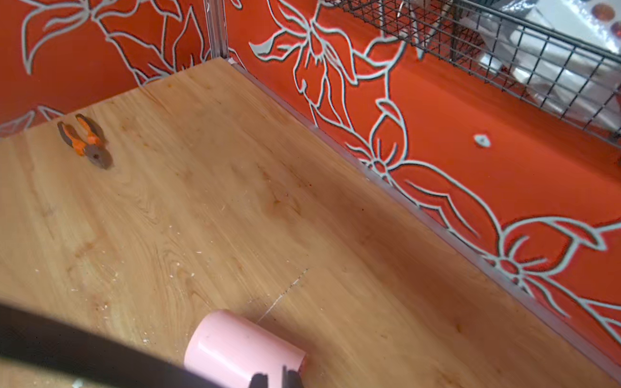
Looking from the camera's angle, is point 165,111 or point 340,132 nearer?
point 165,111

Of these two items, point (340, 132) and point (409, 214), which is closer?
point (409, 214)

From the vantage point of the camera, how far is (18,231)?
374mm

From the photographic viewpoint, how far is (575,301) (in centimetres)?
41.0

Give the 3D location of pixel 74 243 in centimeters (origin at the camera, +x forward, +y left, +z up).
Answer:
(37.5, 30.2, -5.9)

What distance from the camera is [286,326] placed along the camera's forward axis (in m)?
0.349

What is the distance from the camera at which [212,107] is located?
528mm

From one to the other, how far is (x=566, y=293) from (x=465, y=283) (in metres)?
0.115

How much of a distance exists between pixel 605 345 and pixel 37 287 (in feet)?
2.160

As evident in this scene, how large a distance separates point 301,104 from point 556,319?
46.7cm

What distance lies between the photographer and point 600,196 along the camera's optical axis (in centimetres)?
36.2

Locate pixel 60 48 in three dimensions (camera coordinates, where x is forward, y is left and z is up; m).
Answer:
(0.531, 0.445, 0.240)

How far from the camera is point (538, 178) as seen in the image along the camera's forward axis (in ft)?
1.288

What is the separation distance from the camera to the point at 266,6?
0.575m

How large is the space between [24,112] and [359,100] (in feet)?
1.931

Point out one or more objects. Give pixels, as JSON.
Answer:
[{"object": "cord", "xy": [26, 329]}]

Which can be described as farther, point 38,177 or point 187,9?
point 187,9

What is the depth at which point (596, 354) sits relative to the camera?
384 mm
